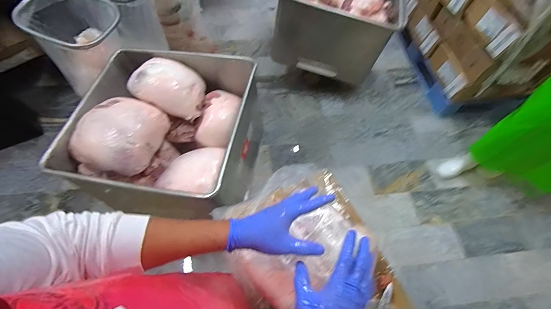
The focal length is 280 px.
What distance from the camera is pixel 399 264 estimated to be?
4.869ft

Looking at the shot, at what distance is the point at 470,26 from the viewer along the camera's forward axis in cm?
163.5

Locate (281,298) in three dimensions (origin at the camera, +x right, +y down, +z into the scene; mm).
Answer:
(13, 298, 586)

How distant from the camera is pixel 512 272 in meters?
1.48

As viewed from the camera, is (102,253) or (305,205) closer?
(102,253)

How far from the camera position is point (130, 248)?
15.44 inches

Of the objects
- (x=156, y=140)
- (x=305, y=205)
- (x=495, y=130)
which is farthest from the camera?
(x=495, y=130)

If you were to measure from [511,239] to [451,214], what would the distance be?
0.33m

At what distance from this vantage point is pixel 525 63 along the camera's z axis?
157.3cm

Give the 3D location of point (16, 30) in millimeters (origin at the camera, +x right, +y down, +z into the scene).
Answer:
(-1765, -842, 1928)

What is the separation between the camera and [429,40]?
1972 mm

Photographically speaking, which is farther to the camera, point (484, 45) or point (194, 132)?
point (484, 45)

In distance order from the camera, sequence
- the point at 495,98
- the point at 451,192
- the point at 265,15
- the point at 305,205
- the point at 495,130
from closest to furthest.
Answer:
the point at 305,205 < the point at 495,130 < the point at 451,192 < the point at 495,98 < the point at 265,15

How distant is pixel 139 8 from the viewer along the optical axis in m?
1.26

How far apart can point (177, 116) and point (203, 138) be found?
14.3 centimetres

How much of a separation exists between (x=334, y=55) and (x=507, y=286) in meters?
1.57

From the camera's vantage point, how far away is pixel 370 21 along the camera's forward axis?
1.53 metres

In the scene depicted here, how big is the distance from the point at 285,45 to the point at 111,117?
119.0cm

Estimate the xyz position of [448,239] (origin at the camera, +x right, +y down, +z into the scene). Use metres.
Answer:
(0.947, 0.466, 1.556)

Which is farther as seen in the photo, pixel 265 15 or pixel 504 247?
pixel 265 15

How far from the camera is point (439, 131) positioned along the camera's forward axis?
1939 mm

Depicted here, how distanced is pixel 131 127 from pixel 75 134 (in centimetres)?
20.5

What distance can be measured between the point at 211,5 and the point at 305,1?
4.469 feet
